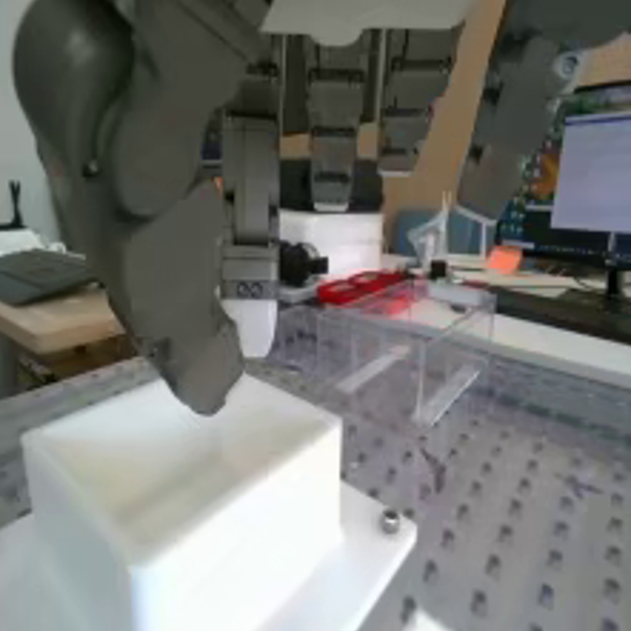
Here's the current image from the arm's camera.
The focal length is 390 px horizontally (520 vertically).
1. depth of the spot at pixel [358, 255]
Around 54 inches.
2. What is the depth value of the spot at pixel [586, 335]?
Maybe 30 inches.
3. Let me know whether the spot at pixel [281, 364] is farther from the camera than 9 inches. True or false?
True
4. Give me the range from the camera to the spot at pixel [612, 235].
Looks like 36 inches.
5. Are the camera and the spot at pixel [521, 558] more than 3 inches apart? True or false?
True
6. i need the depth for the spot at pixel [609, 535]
About 9 inches.
